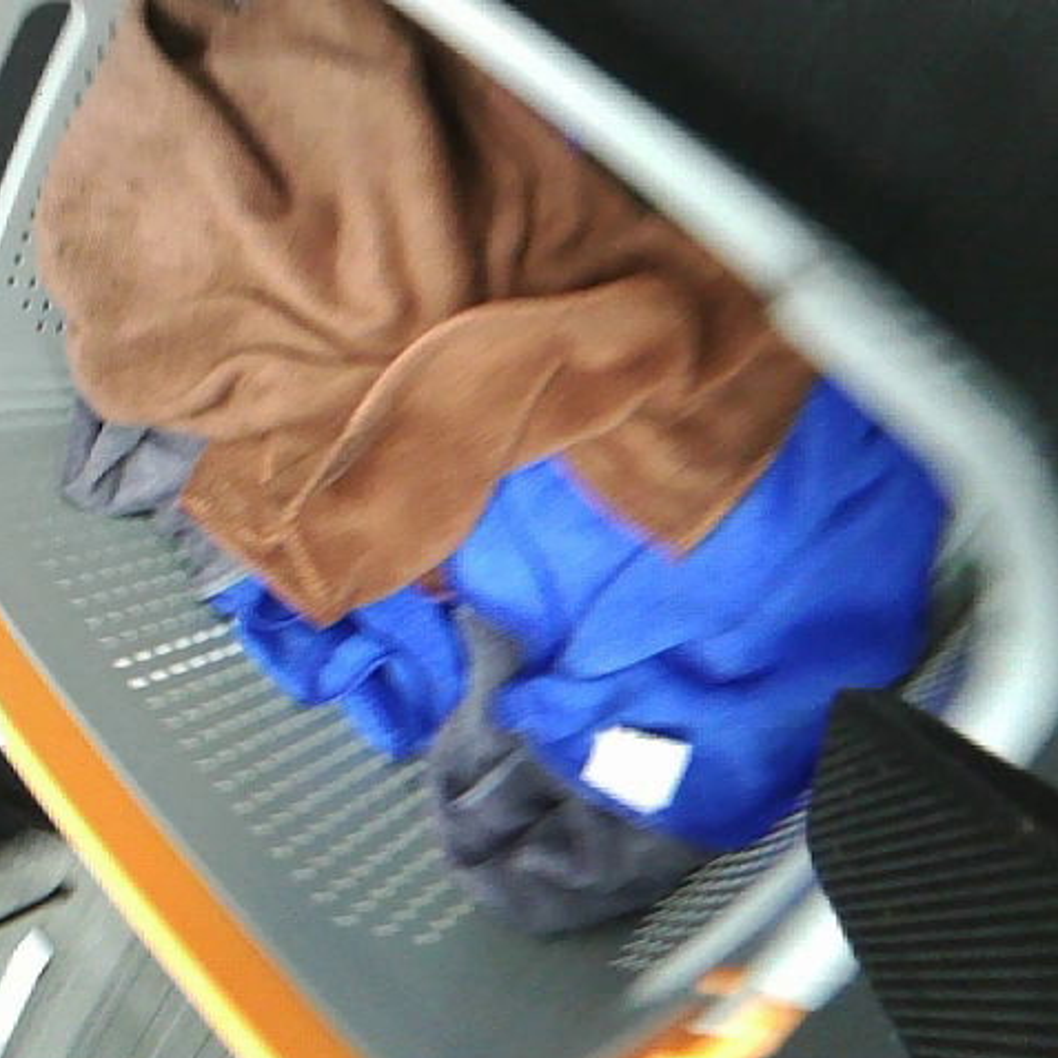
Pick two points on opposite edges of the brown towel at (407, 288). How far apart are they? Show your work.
Physical size ~ 18.8 cm
Edges: (210, 530), (542, 123)
Apparent size = sqrt((542 - 210)**2 + (530 - 123)**2) = 525 px
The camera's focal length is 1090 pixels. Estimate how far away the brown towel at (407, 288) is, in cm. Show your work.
Depth = focal length * physical size / apparent size = 1090 * 18.8 / 525 = 39.0 cm
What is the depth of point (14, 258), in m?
0.425
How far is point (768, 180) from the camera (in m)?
0.362
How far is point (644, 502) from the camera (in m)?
0.331
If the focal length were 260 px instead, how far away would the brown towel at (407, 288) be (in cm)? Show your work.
Depth = focal length * physical size / apparent size = 260 * 18.8 / 525 = 9.3 cm
